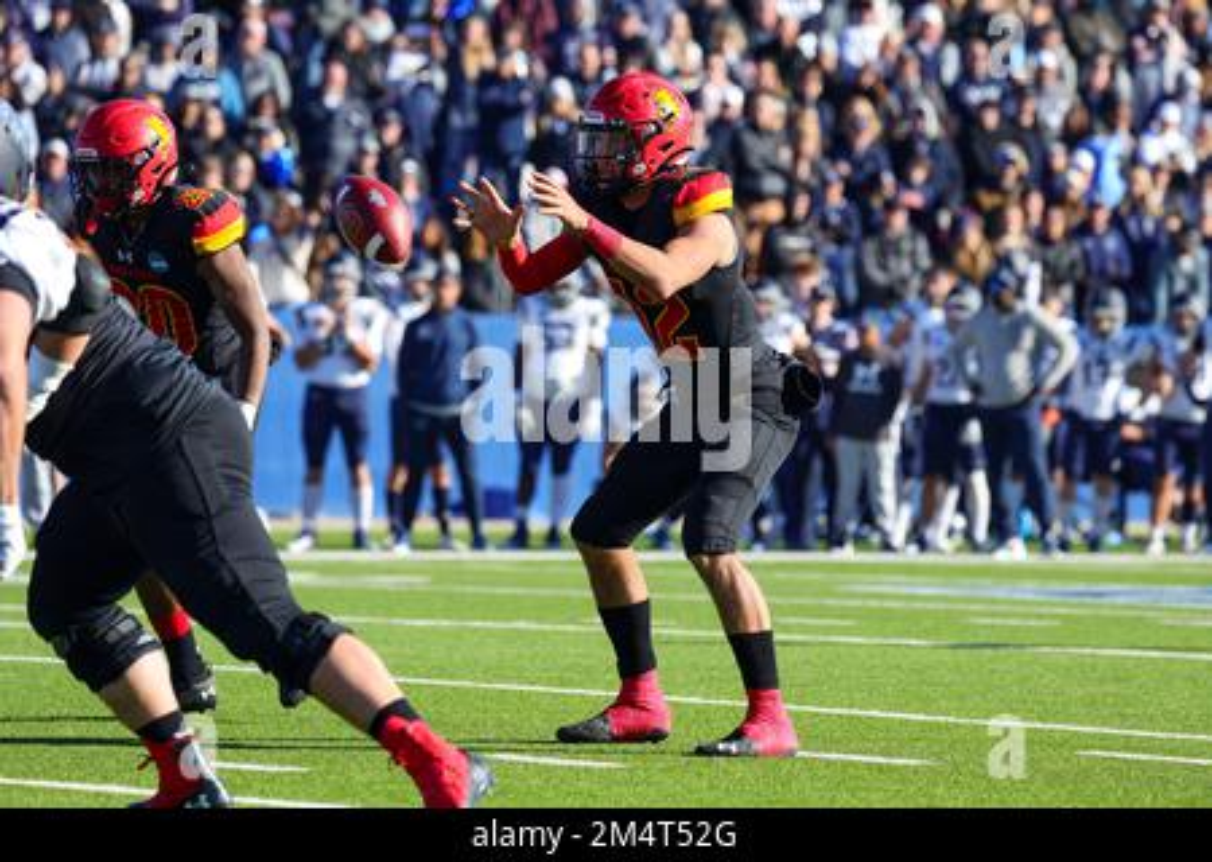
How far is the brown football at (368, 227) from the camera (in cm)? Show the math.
Endpoints: (373, 177), (373, 262)
Real size ≈ 26.0 cm
Apparent size = 262 − 177 = 85 px
Focal length ≈ 6000 px
Depth = focal length × real size / apparent size = 6000 × 26.0 / 85 = 1835.3 cm
